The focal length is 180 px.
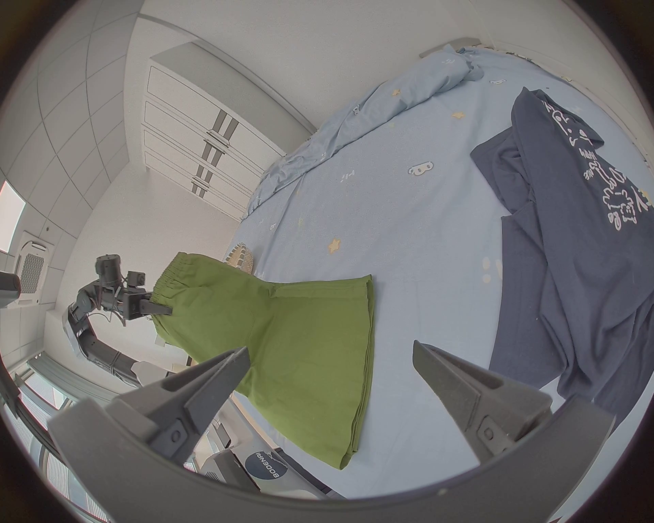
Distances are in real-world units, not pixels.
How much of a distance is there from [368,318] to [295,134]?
172.0cm

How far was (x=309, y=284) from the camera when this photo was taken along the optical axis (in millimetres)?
354

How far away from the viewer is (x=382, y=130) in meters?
0.478

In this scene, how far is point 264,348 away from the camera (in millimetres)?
353

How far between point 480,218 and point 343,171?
43.1 cm

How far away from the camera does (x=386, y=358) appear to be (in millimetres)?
206

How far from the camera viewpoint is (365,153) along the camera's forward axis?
477 millimetres

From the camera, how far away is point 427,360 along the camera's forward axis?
73 mm

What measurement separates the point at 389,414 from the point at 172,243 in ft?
11.842

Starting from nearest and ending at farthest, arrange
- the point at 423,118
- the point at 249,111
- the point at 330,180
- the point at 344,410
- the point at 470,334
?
the point at 470,334 → the point at 344,410 → the point at 423,118 → the point at 330,180 → the point at 249,111

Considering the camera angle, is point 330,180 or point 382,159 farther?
point 330,180

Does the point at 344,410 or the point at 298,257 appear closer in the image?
the point at 344,410

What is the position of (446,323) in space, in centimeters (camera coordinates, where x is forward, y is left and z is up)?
(17.6, -14.0, -7.0)

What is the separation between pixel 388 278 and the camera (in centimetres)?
25.8

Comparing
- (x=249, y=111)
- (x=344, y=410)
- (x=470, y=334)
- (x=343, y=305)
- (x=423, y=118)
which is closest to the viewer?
(x=470, y=334)

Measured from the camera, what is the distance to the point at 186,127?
3.533 ft

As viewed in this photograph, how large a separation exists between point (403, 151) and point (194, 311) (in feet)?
1.904

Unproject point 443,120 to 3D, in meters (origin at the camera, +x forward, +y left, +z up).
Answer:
(0.307, -0.287, 0.349)

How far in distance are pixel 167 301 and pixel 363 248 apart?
39.5 cm

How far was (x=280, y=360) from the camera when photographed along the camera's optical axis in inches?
12.20

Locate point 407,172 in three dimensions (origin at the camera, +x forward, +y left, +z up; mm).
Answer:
(323, -170, 187)

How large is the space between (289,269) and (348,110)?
2.288 feet

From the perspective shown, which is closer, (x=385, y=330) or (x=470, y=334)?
(x=470, y=334)
